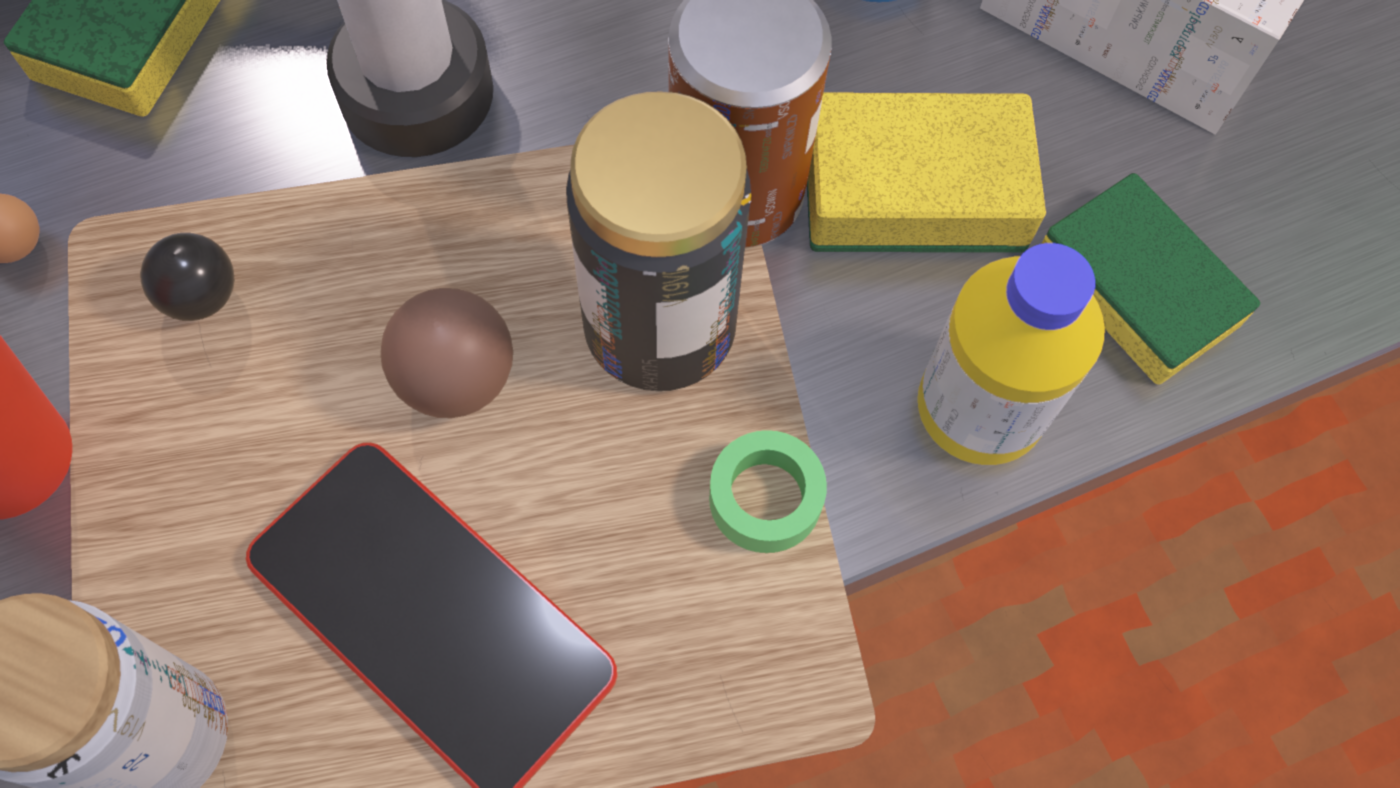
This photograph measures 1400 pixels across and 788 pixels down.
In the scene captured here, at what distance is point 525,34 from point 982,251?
257 mm

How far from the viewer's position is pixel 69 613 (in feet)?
1.407

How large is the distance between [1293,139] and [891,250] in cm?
21.8

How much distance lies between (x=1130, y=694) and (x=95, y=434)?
3.876ft

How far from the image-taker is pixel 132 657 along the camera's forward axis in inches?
17.45

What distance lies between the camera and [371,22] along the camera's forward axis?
575 millimetres

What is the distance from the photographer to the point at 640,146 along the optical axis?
0.489 m

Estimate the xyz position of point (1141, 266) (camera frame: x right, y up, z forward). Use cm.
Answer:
(20.2, 5.8, 60.5)

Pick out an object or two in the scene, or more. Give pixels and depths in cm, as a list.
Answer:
- sponge [1154, 278]: 60.3 cm
- ball [187, 276]: 57.8 cm

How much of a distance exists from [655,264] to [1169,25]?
0.989 feet

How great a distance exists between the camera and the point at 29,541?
0.568 m

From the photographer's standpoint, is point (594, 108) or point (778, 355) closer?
point (778, 355)

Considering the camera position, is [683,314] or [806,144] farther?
[806,144]

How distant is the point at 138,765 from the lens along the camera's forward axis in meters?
0.463

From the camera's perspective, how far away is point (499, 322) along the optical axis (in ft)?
1.861

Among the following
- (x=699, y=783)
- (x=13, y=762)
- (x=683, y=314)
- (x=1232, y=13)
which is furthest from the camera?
(x=699, y=783)

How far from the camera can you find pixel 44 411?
1.804 feet

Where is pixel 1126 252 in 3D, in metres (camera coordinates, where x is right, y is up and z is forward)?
(0.196, 0.065, 0.608)
